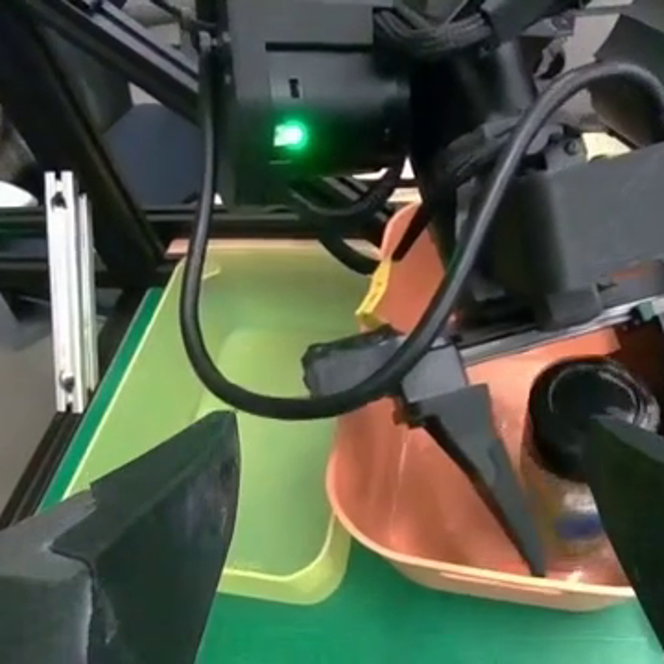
Question: Quick check: fingertips to the orange tray at (399,526), along the approach axis, how far, in m? Digits only.
Answer: 0.155

Question: in gripper frame, up/down to the orange tray at (399,526), in m?
Answer: down by 0.141

